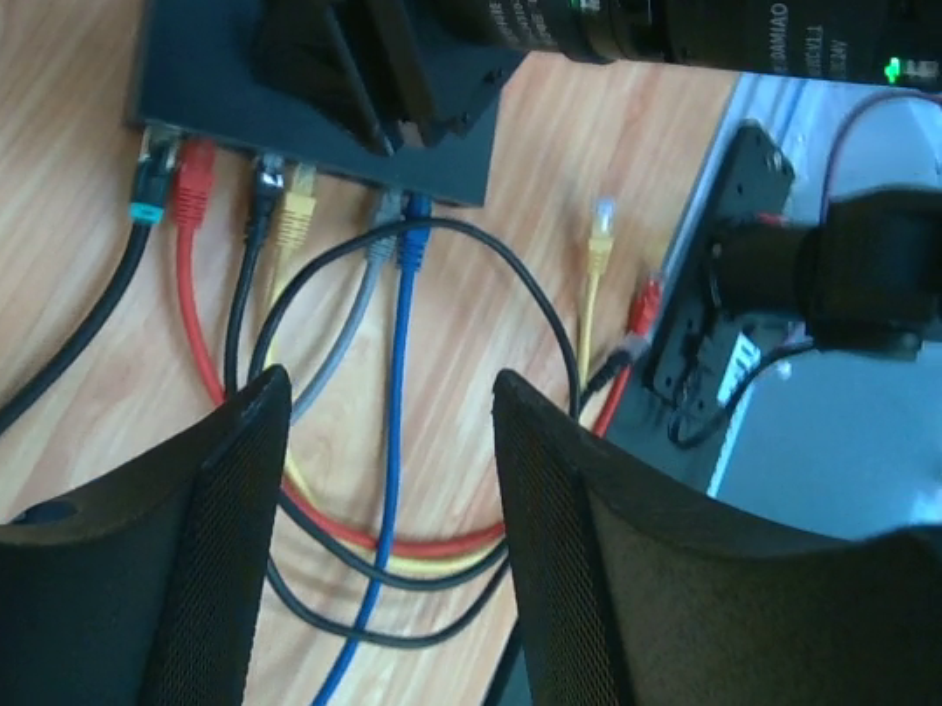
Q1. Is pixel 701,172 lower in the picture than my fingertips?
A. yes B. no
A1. B. no

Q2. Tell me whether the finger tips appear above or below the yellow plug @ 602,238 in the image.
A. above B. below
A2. B. below

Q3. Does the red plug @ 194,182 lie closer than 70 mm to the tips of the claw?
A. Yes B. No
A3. B. No

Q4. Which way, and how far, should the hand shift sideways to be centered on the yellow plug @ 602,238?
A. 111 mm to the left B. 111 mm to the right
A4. B. 111 mm to the right

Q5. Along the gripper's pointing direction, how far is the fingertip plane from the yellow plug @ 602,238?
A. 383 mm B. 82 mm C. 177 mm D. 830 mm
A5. C. 177 mm

